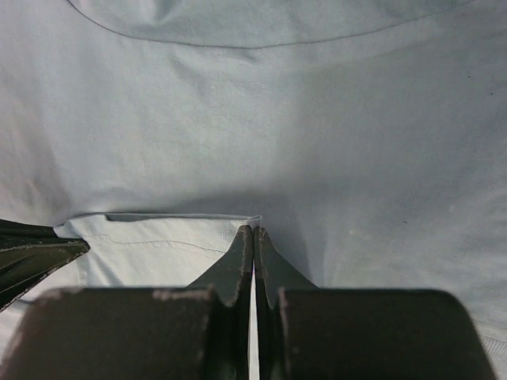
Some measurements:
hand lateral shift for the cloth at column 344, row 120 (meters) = right 0.044
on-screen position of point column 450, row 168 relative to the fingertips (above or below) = above
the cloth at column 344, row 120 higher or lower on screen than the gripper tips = higher
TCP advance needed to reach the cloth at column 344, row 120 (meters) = 0.042
